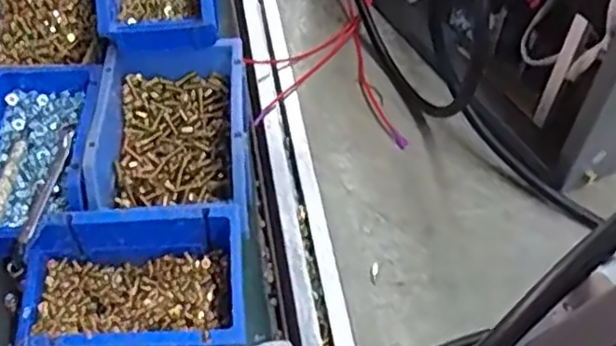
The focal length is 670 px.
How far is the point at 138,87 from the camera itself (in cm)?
58.6

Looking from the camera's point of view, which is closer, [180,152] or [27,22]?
[180,152]

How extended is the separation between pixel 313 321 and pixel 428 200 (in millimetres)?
156

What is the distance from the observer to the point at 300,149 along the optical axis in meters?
0.644

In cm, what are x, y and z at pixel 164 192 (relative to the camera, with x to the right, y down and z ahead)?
(-11.7, 1.6, 53.7)

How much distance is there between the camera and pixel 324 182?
24.35 inches

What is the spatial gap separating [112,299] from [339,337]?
6.85 inches

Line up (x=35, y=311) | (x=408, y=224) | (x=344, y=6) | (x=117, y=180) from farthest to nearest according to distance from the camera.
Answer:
1. (x=344, y=6)
2. (x=408, y=224)
3. (x=117, y=180)
4. (x=35, y=311)

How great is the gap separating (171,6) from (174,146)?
0.440 feet

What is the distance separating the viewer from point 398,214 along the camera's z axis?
59.7cm

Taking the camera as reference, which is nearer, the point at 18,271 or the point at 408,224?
the point at 18,271

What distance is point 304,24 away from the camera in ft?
2.476

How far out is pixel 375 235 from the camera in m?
0.579

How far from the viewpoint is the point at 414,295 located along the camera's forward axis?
54.8cm

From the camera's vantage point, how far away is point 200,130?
1.903 ft

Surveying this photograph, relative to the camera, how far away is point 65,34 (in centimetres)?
63.3

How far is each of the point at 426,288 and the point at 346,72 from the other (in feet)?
0.848

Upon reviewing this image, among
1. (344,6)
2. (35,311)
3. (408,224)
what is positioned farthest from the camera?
(344,6)

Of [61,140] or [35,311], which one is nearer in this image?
[35,311]

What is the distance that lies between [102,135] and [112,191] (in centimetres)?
4.6

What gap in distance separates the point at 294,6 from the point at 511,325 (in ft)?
1.840

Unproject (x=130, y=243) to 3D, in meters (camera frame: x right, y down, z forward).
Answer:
(-0.130, 0.052, 0.484)

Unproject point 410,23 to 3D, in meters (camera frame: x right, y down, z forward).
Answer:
(0.114, -0.168, 0.767)
